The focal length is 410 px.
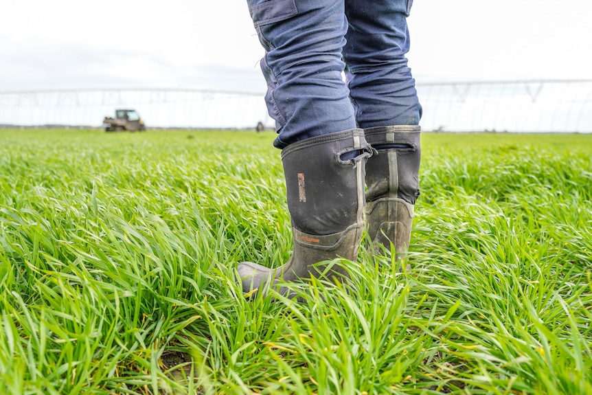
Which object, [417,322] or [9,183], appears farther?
[9,183]

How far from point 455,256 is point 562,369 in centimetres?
91

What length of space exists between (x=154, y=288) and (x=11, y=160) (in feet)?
13.2

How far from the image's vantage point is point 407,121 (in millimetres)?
1639

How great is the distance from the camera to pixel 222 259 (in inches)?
62.4

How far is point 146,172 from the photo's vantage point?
339 centimetres

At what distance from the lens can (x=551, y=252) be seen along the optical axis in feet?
5.92

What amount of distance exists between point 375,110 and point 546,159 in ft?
10.7

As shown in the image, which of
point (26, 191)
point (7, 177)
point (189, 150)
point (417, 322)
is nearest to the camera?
point (417, 322)

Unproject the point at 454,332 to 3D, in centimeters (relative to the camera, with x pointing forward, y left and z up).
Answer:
(124, -48, -41)

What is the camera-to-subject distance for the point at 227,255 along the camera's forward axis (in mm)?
1645

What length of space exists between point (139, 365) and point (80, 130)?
28.1m

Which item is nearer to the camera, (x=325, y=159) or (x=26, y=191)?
(x=325, y=159)

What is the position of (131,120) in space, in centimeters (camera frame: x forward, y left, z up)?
(2586, 1041, 487)

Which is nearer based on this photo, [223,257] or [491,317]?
[491,317]

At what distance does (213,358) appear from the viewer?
1109mm

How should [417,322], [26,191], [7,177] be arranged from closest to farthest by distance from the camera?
[417,322] → [26,191] → [7,177]

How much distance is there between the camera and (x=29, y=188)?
2.94 metres

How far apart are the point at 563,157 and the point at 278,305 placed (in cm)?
402

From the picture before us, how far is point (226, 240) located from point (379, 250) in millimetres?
664

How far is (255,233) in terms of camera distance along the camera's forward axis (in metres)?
1.96

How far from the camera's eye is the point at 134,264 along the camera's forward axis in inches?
48.8

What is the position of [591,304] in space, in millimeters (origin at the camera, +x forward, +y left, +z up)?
(1453, -1051, -381)
